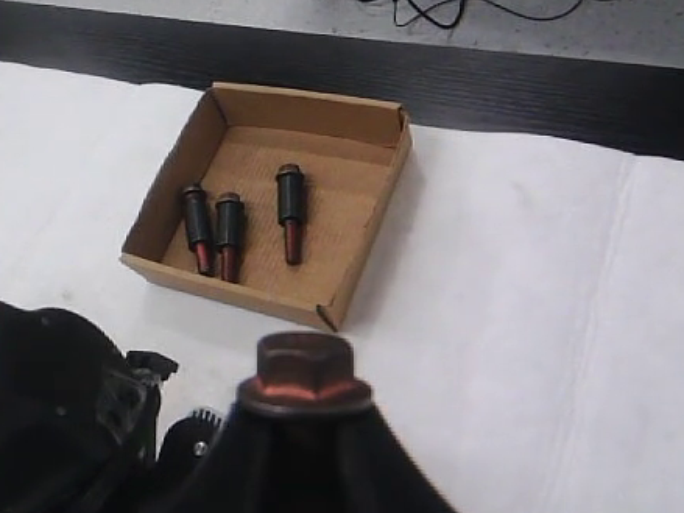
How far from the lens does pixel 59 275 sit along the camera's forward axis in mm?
565

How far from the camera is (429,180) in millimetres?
524

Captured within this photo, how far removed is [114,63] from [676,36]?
1097mm

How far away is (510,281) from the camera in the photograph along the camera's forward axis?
474 mm

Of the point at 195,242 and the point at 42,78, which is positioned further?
the point at 42,78

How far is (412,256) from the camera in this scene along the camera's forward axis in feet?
1.64

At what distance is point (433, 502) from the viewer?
0.285 ft

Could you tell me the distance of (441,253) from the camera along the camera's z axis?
49.4 cm

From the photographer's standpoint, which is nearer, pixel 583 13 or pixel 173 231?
pixel 173 231

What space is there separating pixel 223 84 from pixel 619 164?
279 millimetres

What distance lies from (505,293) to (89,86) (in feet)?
1.33

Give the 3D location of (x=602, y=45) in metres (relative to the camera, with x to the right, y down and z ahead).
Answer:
(0.475, -0.385, 1.426)

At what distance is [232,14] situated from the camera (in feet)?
5.61

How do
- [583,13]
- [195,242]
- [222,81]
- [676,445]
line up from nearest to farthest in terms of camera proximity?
[676,445], [195,242], [222,81], [583,13]

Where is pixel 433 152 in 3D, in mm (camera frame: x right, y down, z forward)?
(64, -73, 534)

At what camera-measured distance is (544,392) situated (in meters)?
0.44

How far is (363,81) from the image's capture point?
58.5cm

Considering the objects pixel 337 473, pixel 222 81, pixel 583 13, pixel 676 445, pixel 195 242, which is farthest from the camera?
pixel 583 13

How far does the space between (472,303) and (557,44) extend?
1.12 meters

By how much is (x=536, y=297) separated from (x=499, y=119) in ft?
0.46

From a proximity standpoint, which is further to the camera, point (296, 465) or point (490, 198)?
point (490, 198)

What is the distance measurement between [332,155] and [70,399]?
33.4 cm

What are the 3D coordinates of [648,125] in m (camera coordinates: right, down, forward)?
(0.197, -0.084, 0.504)
